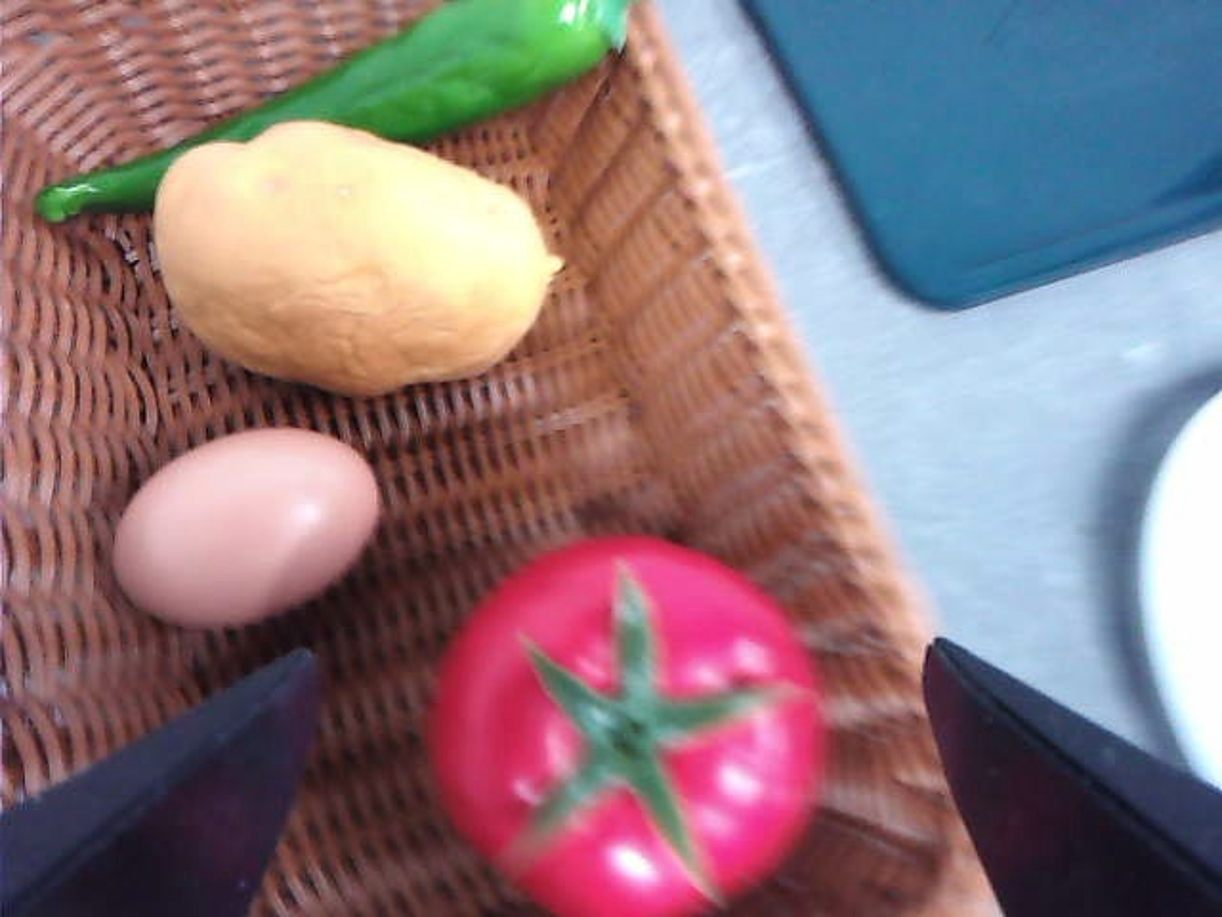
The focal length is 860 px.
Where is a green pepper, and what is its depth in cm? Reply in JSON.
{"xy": [411, 81], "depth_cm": 23.9}
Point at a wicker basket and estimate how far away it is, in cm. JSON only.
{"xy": [724, 365], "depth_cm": 22.2}
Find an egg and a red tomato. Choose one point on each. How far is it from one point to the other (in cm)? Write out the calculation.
Egg: pixel (247, 526), depth ≈ 20.0 cm
Red tomato: pixel (629, 730), depth ≈ 16.4 cm
Difference in the image plane ≈ 9.4 cm
Depth difference = 20.0 − 16.4 = 3.6 cm
Distance = √(difference in the image plane² + depth difference²) = √(9.4² + 3.6²) = 10.1 cm
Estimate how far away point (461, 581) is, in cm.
23.8
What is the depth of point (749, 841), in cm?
16.5
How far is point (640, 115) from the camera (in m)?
0.236
